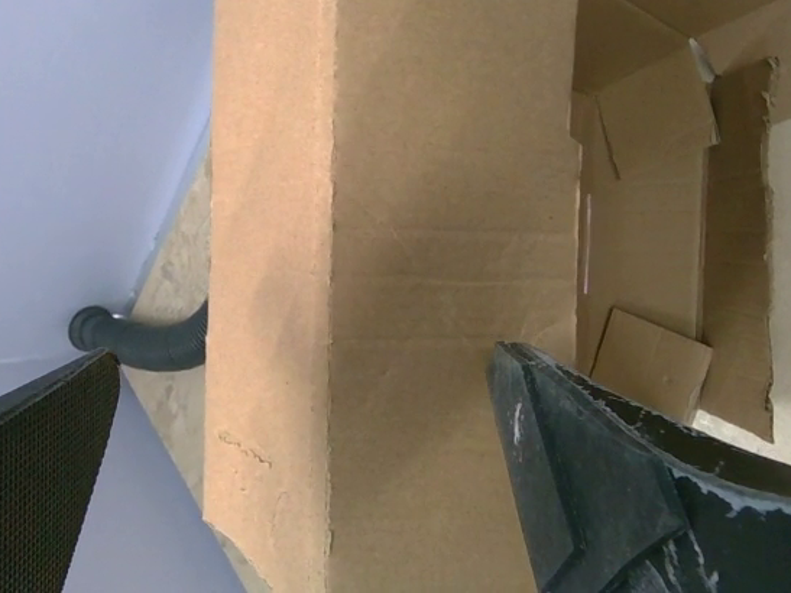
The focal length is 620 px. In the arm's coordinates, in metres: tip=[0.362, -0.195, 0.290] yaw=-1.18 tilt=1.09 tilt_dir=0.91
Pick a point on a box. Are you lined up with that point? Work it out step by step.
Box: at (492, 162)
Spot straight below the gripper: (313, 353)
Error right in the image ≈ 0.033 m
Error up in the image ≈ 0.046 m
Image right, in the arm's axes = (cos(yaw), sin(yaw)) = (cos(-1.18), sin(-1.18)) = (0.381, -0.925)
Image up, in the arm's axes = (-sin(yaw), cos(yaw)) = (0.925, 0.381)
Move = error right · image right + error up · image up = 0.033 · (0.381, -0.925) + 0.046 · (0.925, 0.381) = (0.055, -0.013) m
Target = tip + move = (0.362, -0.195) + (0.055, -0.013) = (0.417, -0.208) m
Length of the move = √(0.055² + (-0.013)²) = 0.057 m
Lined up (within 0.02 m)? 0.057 ≥ 0.02, so no
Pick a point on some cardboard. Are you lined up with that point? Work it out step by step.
Cardboard: at (654, 362)
Spot straight below the gripper: (313, 353)
Error right in the image ≈ 0.002 m
Error up in the image ≈ -0.028 m
Image right, in the arm's axes = (cos(yaw), sin(yaw)) = (cos(-1.18), sin(-1.18)) = (0.381, -0.925)
Image up, in the arm's axes = (-sin(yaw), cos(yaw)) = (0.925, 0.381)
Move = error right · image right + error up · image up = 0.002 · (0.381, -0.925) + (-0.028) · (0.925, 0.381) = (-0.025, -0.013) m
Target = tip + move = (0.362, -0.195) + (-0.025, -0.013) = (0.337, -0.208) m
Length of the move = √((-0.025)² + (-0.013)²) = 0.028 m
Lined up (within 0.02 m)? 0.028 ≥ 0.02, so no
